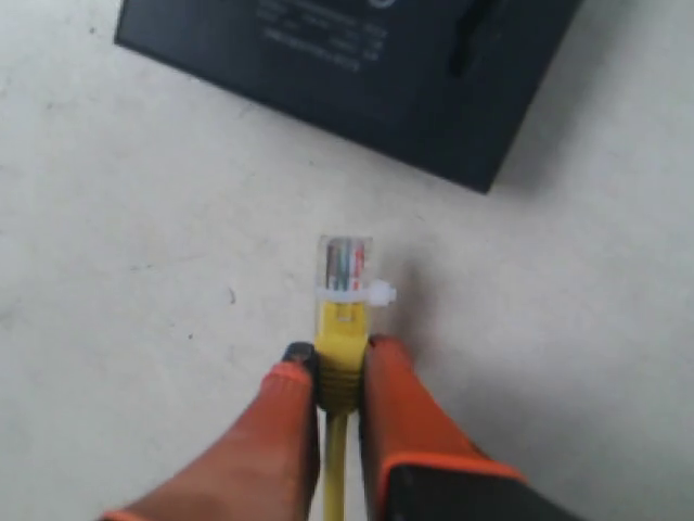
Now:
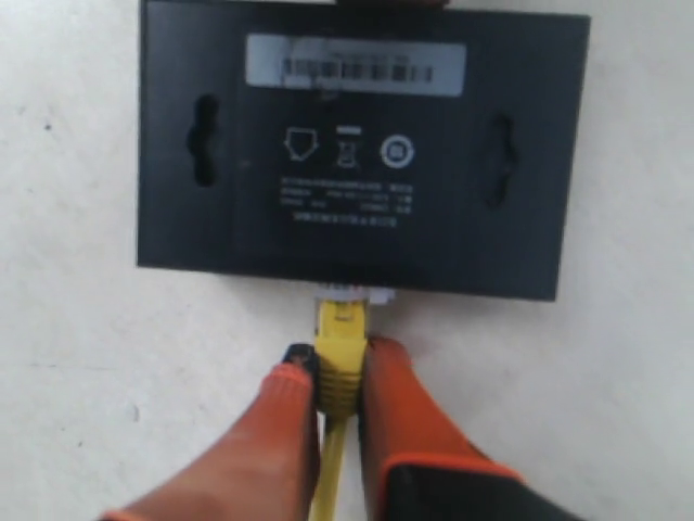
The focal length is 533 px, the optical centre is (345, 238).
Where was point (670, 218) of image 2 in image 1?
out of view
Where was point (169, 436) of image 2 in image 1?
[268, 312]
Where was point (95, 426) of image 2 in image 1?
[200, 315]
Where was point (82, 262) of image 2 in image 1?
[151, 155]
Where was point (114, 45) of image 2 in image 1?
out of view
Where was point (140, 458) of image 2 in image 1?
[246, 340]
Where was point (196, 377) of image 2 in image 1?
[278, 245]
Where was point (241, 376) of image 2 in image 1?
[320, 234]
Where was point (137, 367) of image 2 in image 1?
[222, 248]
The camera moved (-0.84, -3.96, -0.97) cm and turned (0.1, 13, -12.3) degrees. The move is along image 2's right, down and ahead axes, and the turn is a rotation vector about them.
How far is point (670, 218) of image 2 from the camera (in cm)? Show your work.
Same point in image 1: out of view, so can't triangulate
Estimated depth ≈ 12.2 cm
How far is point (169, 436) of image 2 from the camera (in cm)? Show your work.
Same point in image 1: (268, 312)
Lens distortion: small
Without the rotation = (268, 312) rotated by (-0.1, -13, 12.3) degrees = (123, 285)
Disparity in y = 285 - 436 = -151 px
Pixels from centre = 285 - 238 = 47 px
Depth = (focal length × move down - pixels from centre × move ahead) / disparity = (533 × (-3.96) - 47 × (-0.97)) / (-151) = (-2110.68 - (-45.59)) / (-151) = -2065.09 / (-151) = 13.7 cm
